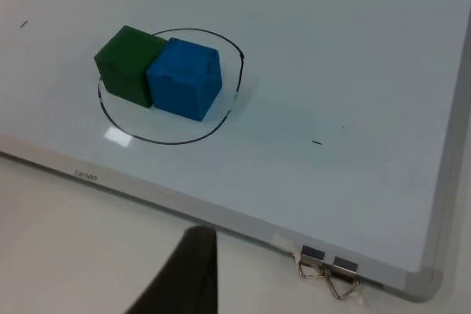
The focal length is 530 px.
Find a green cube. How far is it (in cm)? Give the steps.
Position in the image: (127, 62)
Opposite edges: (117, 96), (139, 30)
Size in pixels = sqrt((139 - 117)^2 + (96 - 30)^2) = 70 px
Physical size: about 6.5 cm
Depth = focal length * physical size / size in pixels = 530 * 6.5 / 70 = 49.2 cm
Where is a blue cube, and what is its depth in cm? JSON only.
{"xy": [185, 80], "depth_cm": 44.9}
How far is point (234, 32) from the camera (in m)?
0.56
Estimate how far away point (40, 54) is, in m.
0.56
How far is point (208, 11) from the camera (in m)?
0.59
